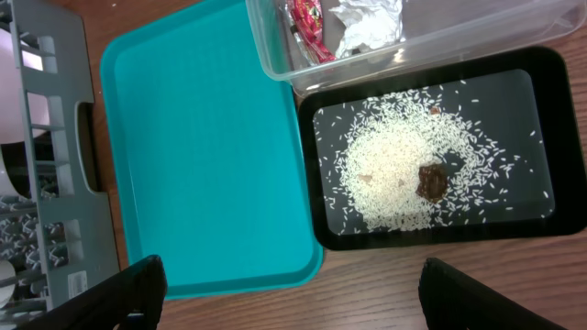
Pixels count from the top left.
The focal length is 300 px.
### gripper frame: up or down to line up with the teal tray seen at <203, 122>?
down

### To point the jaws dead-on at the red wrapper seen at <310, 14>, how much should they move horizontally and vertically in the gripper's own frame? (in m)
right: 0.022 / up: 0.088

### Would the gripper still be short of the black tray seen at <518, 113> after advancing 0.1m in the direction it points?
Yes.

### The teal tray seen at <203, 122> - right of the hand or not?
No.

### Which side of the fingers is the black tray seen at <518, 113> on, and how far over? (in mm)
right: 248

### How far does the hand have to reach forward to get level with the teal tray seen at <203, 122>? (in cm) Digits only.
35.1

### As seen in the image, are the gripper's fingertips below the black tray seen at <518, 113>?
Yes.

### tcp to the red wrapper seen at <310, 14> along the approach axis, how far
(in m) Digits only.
0.348

